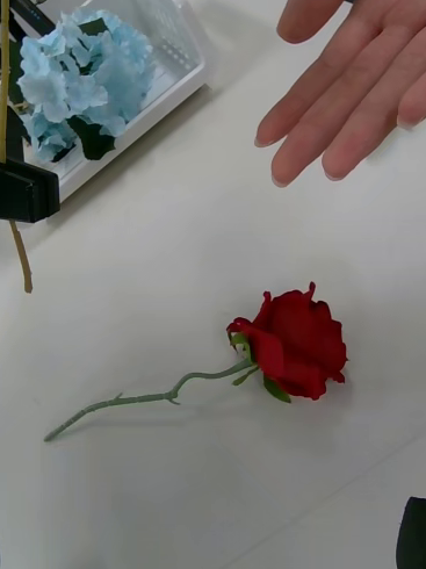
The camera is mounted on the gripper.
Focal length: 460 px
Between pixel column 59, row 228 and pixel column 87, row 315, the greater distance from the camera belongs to pixel column 59, row 228.
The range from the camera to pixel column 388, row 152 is 43 centimeters.
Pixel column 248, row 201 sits 49 centimeters from the camera.
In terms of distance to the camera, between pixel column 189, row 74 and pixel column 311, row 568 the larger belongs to pixel column 189, row 74.
